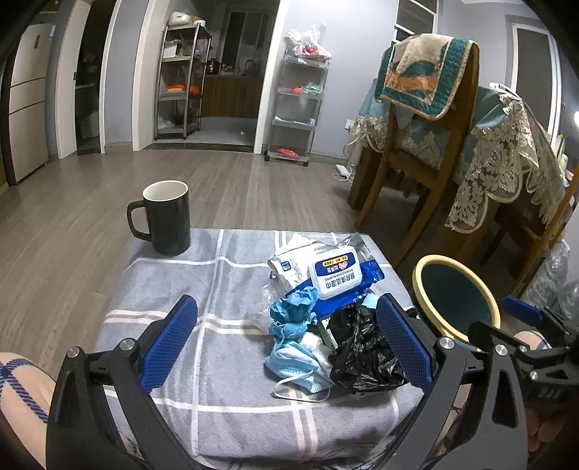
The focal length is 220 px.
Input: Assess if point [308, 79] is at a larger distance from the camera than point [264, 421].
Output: Yes.
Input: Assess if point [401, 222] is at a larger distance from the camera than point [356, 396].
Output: Yes.
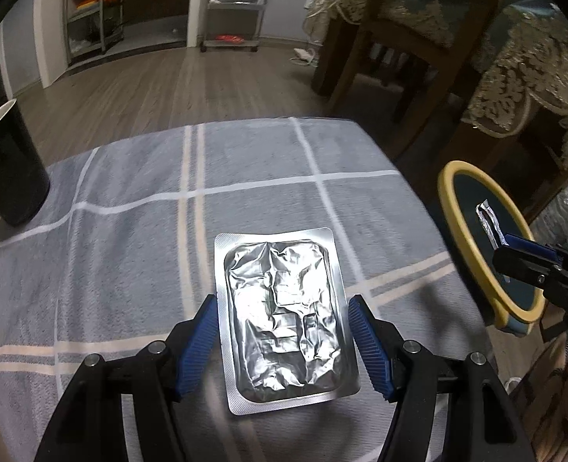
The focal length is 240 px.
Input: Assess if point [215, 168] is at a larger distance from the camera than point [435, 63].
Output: No.
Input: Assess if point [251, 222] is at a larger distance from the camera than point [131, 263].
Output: Yes.
